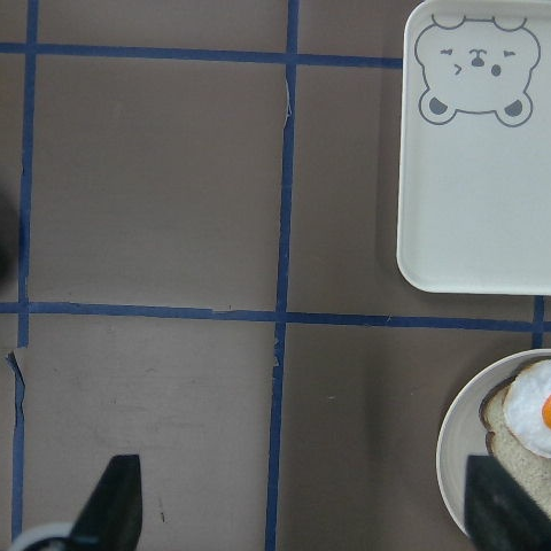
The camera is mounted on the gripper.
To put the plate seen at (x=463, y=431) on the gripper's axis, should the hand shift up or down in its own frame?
The gripper should go down.
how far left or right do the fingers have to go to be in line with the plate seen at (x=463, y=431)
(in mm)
Roughly 178mm to the right.
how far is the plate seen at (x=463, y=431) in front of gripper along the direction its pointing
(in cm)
32.2cm ahead.
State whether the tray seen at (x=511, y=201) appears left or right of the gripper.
The tray seen at (x=511, y=201)? right.
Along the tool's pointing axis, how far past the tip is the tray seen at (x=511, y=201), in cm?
Looks like 34.4cm.
